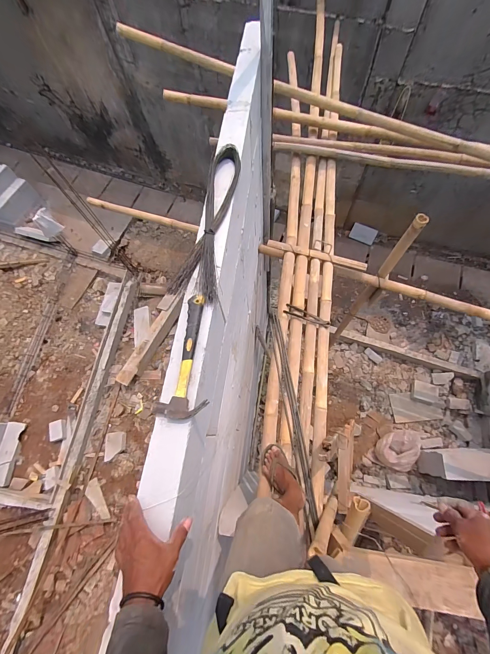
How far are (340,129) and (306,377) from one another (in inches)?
59.70

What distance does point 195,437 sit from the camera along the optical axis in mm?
623

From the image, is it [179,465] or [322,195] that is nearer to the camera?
[179,465]

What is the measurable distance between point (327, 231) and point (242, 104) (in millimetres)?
909

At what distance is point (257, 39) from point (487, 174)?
5.039 feet

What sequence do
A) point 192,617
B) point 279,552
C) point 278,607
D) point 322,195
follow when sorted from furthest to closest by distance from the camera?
1. point 322,195
2. point 192,617
3. point 279,552
4. point 278,607

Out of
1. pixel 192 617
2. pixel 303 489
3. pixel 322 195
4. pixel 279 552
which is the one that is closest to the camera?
pixel 279 552

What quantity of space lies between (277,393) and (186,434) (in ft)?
2.72

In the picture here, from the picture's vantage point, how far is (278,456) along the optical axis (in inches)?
48.99

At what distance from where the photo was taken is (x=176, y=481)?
1.767ft

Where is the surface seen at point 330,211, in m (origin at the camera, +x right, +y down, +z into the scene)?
(0.497, -0.673, 1.718)

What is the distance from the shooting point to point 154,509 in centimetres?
52.4

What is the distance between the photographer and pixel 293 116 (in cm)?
197.4

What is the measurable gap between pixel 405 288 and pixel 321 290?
0.46 m

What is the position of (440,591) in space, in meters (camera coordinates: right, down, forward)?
(0.558, 0.753, 0.839)

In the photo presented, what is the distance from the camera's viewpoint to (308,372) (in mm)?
1387

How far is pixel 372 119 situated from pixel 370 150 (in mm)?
182

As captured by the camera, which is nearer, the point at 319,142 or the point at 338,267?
the point at 338,267

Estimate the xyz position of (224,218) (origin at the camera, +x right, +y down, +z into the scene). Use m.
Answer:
(-0.052, -0.276, 0.747)

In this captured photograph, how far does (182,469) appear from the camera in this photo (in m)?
0.55

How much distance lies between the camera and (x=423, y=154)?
1783mm

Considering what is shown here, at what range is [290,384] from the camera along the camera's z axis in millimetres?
1356

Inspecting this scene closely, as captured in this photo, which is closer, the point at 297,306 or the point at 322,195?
the point at 297,306
